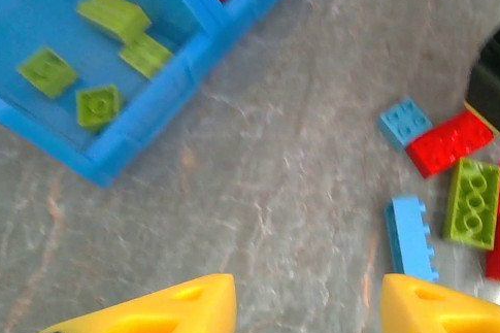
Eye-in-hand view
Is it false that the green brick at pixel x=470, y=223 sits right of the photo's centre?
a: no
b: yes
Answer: a
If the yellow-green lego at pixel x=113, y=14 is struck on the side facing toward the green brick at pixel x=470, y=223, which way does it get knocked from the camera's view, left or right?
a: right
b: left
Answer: b
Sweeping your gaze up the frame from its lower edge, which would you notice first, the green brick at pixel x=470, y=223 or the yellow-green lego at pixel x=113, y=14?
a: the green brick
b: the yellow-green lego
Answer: a
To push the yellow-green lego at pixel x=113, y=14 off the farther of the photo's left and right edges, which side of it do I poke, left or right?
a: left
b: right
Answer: a
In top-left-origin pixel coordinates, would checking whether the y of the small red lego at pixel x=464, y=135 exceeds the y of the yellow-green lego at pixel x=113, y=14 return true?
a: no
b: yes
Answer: b
